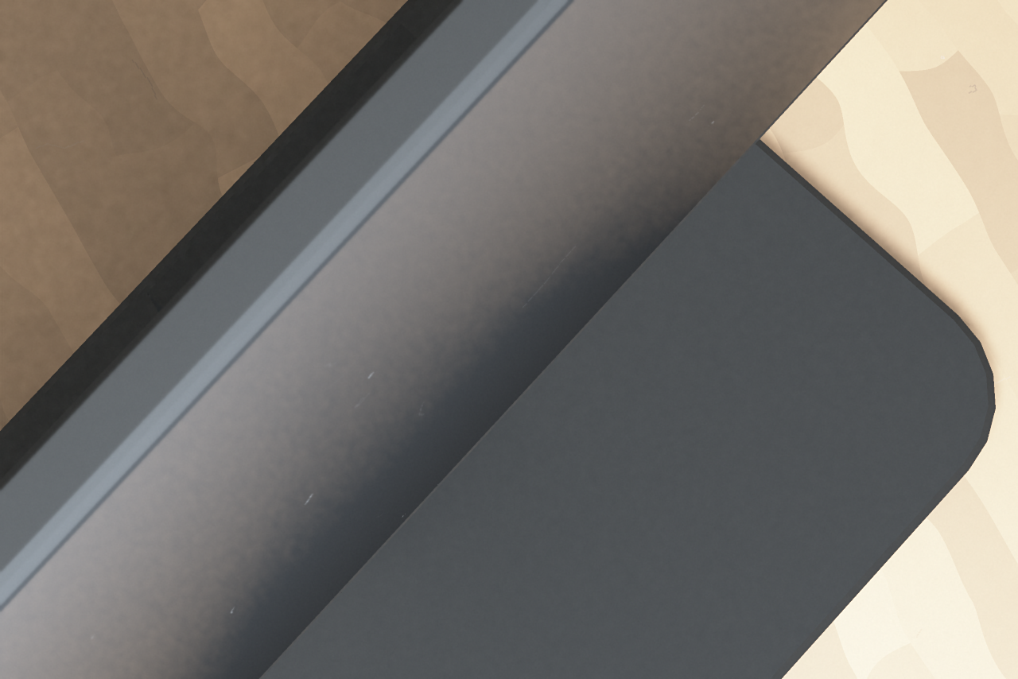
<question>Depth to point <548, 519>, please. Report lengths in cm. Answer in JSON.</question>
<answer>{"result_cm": 74.7}</answer>
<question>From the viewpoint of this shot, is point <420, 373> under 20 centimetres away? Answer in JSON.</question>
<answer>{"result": false}</answer>
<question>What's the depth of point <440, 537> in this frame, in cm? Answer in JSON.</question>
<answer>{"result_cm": 74.6}</answer>
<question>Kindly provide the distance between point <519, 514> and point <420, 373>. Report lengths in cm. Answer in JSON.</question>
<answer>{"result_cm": 24.7}</answer>
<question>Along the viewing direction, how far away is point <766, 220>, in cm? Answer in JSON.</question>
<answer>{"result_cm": 75.7}</answer>
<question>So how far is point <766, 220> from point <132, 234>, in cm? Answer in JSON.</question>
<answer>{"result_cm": 14.8}</answer>
